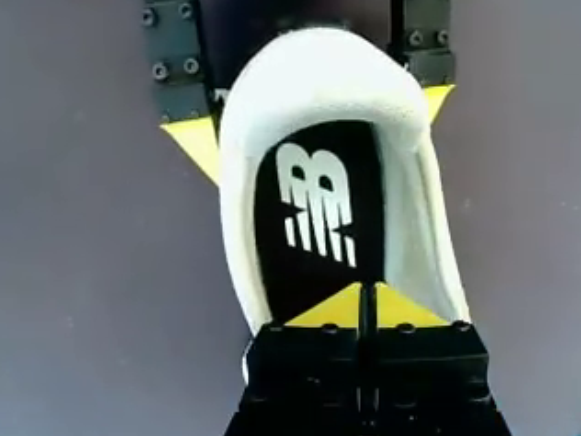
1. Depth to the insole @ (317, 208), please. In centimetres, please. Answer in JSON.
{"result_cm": 16.6}
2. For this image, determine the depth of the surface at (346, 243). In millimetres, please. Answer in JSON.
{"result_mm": 173}
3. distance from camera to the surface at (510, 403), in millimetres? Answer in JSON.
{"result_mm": 260}
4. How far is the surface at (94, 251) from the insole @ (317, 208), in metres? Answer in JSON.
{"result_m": 0.140}
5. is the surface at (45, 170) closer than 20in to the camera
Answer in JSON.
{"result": true}
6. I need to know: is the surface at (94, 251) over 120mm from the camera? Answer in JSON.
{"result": true}
